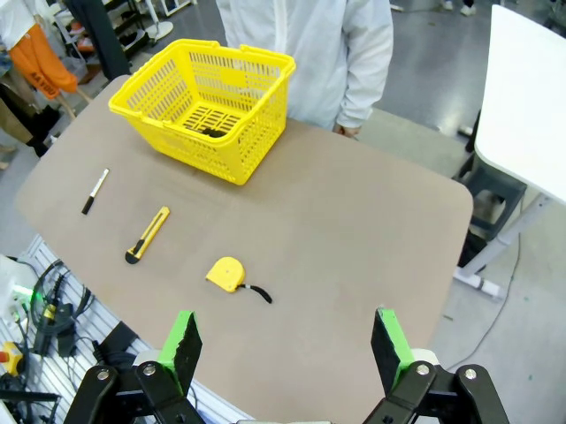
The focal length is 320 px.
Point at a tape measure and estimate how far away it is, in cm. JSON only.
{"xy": [226, 273], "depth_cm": 56.9}
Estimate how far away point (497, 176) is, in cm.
115.9
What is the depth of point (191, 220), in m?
0.655
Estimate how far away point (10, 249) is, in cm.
177.3
